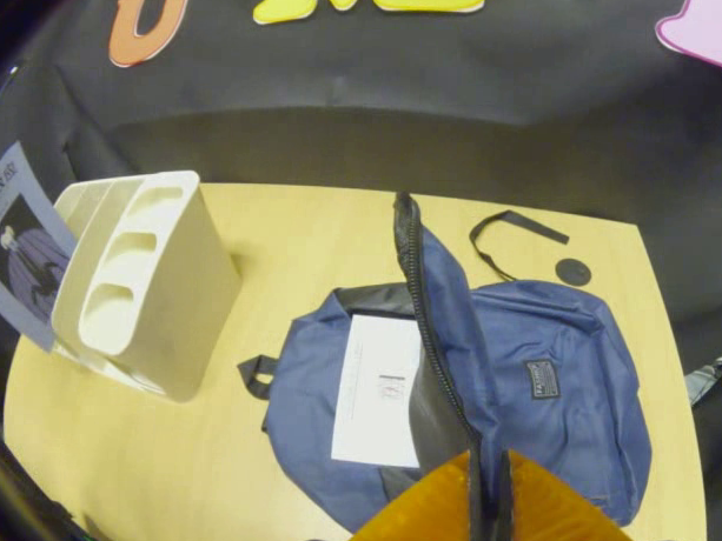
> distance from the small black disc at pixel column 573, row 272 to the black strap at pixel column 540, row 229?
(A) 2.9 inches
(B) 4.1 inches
B
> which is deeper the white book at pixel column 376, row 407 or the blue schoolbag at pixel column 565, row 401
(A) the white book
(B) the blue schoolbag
A
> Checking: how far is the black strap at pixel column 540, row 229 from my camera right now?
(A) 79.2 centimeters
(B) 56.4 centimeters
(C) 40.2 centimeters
B
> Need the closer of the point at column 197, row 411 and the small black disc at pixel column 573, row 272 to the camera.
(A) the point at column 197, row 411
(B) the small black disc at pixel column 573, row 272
A
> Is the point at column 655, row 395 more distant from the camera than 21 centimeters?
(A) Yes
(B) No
A
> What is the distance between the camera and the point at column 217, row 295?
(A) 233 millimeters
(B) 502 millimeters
B
